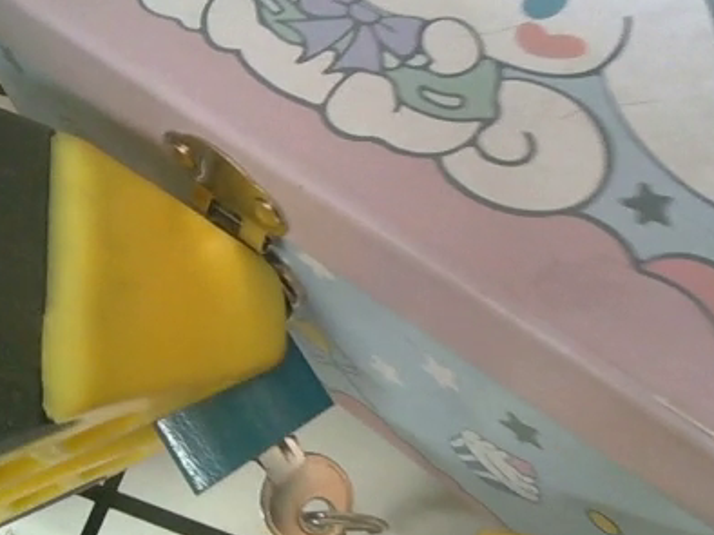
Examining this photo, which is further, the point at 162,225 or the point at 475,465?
the point at 475,465

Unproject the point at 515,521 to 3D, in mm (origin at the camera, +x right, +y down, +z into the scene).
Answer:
(29, 47, 129)

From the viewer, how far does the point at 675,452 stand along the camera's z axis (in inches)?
2.86

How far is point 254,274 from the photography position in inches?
4.09

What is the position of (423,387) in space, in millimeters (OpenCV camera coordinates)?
(10, 19, 112)

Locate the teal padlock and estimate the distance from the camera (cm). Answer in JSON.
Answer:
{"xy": [240, 418], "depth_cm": 10.3}

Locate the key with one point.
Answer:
(305, 496)

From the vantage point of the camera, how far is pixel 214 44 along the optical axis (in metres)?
0.100

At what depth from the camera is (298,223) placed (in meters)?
0.096

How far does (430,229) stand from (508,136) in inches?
0.64

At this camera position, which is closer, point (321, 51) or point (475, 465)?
point (321, 51)

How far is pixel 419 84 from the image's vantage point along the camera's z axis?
94mm

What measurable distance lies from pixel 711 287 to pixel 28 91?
0.408ft

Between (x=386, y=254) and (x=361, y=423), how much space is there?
0.089 metres

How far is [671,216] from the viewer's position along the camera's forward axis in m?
0.081

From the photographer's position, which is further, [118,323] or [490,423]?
[490,423]

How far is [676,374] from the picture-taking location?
72 millimetres

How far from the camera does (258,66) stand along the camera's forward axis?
0.098 m
